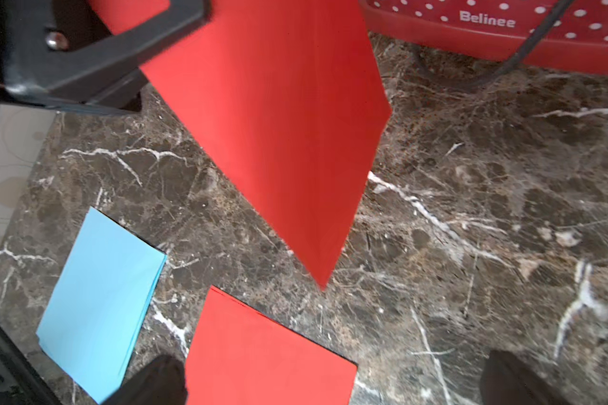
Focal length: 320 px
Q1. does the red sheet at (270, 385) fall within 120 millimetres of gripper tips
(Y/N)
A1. N

